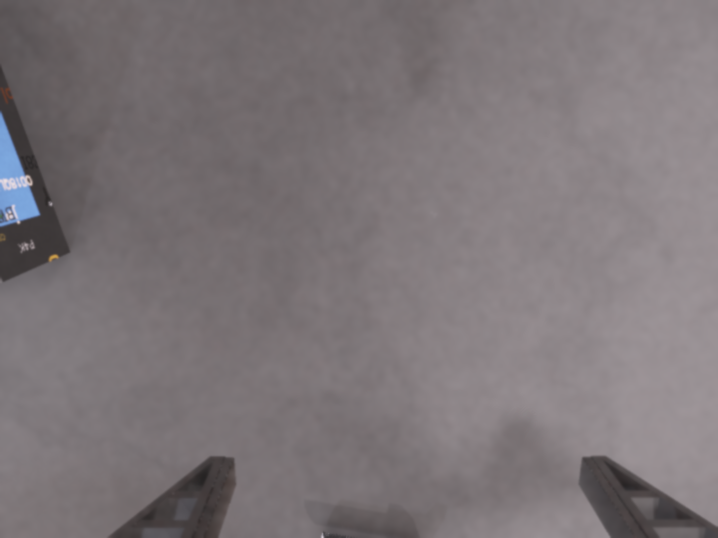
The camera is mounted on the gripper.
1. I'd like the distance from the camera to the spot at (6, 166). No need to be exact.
Approx. 131 mm
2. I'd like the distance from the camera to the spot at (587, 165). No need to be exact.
Approx. 141 mm
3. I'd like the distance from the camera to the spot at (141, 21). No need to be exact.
Approx. 133 mm
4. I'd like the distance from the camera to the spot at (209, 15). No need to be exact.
Approx. 132 mm
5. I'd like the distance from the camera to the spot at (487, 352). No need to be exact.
Approx. 156 mm
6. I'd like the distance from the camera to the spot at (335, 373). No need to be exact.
Approx. 159 mm
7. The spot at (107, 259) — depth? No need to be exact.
Approx. 150 mm
